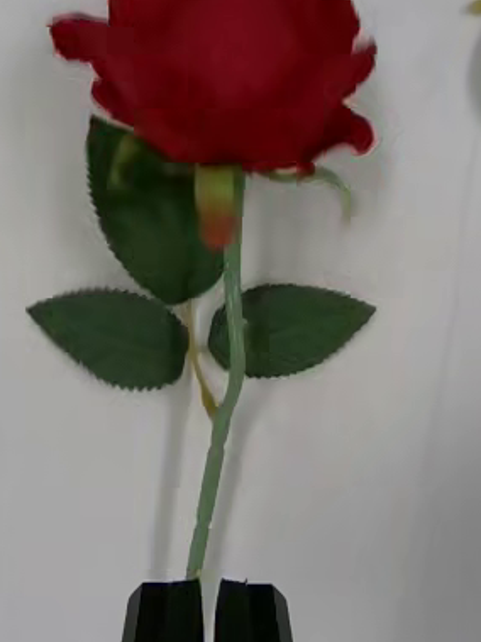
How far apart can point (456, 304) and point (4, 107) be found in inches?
7.13

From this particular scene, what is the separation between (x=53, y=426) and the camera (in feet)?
0.792

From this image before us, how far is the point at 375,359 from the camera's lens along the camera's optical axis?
0.836ft

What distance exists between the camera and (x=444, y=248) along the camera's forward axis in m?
0.253

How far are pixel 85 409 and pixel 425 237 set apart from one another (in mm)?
141

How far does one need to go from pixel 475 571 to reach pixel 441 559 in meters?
0.015

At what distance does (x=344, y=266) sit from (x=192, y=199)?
0.208ft

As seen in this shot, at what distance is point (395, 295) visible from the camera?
25.2 centimetres

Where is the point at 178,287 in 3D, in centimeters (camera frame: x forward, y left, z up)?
(23.1, 2.2, 1.2)

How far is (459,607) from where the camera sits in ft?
0.896

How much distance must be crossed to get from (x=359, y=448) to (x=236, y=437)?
0.048m

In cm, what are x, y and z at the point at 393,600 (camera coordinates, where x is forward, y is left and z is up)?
(26.9, -5.9, -10.8)

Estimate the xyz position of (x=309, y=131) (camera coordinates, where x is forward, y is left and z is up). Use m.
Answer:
(0.189, -0.020, 0.055)

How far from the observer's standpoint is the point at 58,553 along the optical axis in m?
0.248

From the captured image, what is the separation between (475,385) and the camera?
262 mm

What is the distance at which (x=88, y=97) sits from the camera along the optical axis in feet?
0.747

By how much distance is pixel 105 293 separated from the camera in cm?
23.3

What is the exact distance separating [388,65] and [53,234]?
13.7 cm
